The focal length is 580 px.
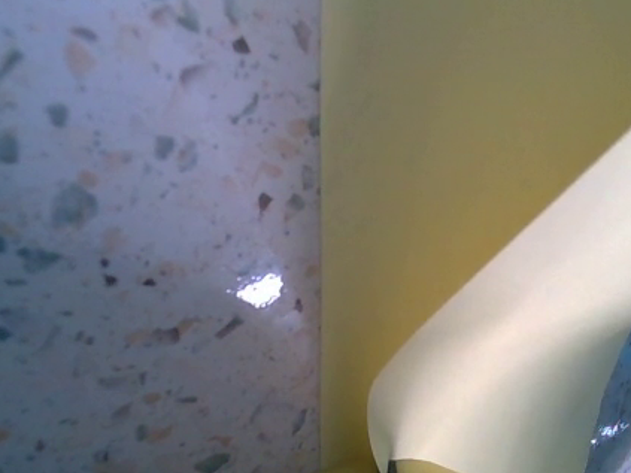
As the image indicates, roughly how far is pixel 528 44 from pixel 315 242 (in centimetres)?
3.9

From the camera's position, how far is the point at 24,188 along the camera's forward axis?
0.048m

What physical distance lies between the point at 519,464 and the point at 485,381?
0.147 ft

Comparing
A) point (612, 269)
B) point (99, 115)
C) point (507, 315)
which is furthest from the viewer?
point (612, 269)

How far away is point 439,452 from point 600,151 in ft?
0.198

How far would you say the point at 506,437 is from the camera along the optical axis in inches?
4.79

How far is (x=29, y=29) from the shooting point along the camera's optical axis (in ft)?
0.149

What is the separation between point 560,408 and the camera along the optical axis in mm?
136

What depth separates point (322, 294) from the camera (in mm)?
72

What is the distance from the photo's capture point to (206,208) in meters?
0.059

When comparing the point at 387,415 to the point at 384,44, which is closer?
the point at 384,44

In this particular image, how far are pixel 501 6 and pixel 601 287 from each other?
0.251ft

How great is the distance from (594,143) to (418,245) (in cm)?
4.1

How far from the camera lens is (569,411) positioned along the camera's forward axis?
141 millimetres

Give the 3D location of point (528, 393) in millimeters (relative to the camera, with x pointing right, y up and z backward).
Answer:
(46, -34, -121)

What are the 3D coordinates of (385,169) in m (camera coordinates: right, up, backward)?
(0.008, 0.008, -0.069)

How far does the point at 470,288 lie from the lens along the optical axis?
0.087 m

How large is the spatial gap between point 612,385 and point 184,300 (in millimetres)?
148

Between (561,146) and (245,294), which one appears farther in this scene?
(561,146)

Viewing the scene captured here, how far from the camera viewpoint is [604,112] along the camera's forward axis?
0.298 ft

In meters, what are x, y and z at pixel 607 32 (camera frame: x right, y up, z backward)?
(0.043, 0.030, -0.083)

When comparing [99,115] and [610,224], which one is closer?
[99,115]

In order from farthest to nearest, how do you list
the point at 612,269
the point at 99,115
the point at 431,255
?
the point at 612,269 → the point at 431,255 → the point at 99,115
